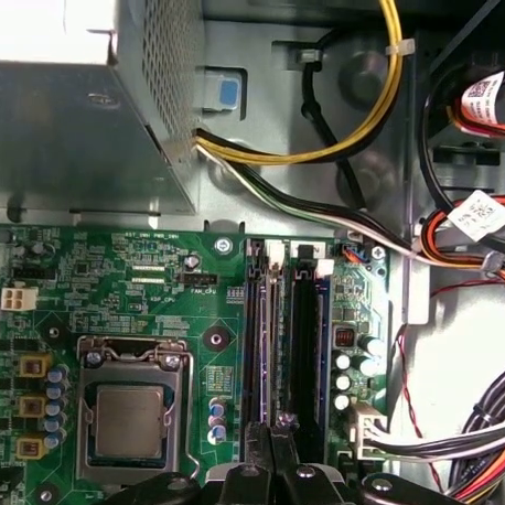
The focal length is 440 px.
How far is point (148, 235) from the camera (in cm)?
20.5
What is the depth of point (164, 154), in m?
0.11
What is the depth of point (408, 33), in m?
0.21
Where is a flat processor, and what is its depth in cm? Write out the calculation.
Position in the image: (128, 423)
Opposite edges: (129, 385), (129, 459)
Size in pixels = 459 − 385 = 74 px
True size ≈ 3.3 cm
Depth = focal length × true size / size in pixels = 440 × 3.3 / 74 = 19.6 cm
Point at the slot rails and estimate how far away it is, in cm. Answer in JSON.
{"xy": [304, 332], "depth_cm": 19.3}
